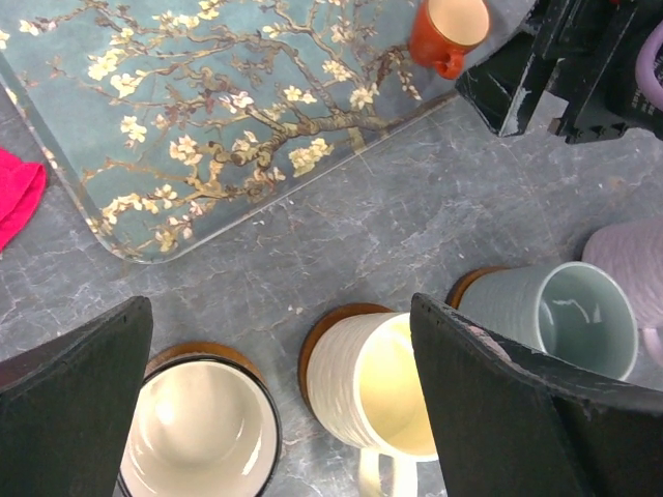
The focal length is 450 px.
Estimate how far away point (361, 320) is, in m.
0.32
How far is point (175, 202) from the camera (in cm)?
35.7
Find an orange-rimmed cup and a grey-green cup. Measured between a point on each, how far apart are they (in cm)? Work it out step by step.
Orange-rimmed cup: pixel (437, 54), depth ≈ 39.9 cm
Grey-green cup: pixel (556, 305), depth ≈ 37.0 cm
Gap across the image ≈ 23.9 cm
Depth gap = 39.9 - 37.0 = 2.9 cm
Distance = √(gap across the image² + depth gap²) = √(23.9² + 2.9²) = 24.1 cm
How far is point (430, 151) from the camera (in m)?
0.42
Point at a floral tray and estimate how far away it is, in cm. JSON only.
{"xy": [196, 103], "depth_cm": 37.4}
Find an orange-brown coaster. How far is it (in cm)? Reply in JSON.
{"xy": [321, 328], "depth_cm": 36.0}
